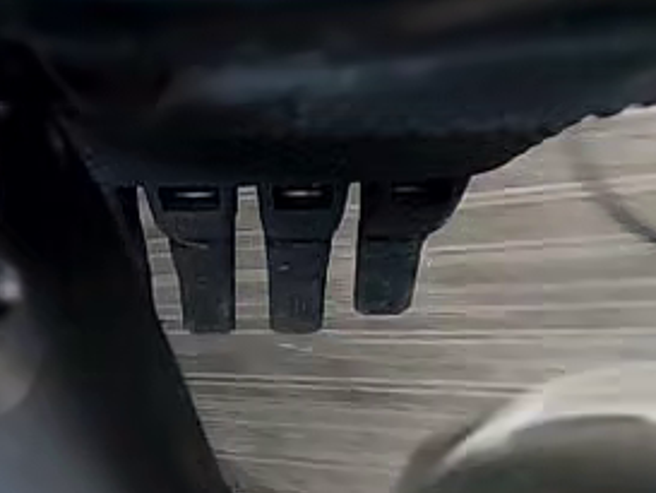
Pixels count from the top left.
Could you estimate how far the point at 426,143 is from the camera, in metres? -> Roughly 0.081m.
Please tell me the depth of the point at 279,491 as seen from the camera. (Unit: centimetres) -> 69.2cm.
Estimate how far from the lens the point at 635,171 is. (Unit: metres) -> Its depth is about 0.648m.
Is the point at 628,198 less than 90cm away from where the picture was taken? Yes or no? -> Yes.
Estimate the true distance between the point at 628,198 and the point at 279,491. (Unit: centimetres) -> That's roughly 40.5cm.
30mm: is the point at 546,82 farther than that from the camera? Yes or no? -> Yes.
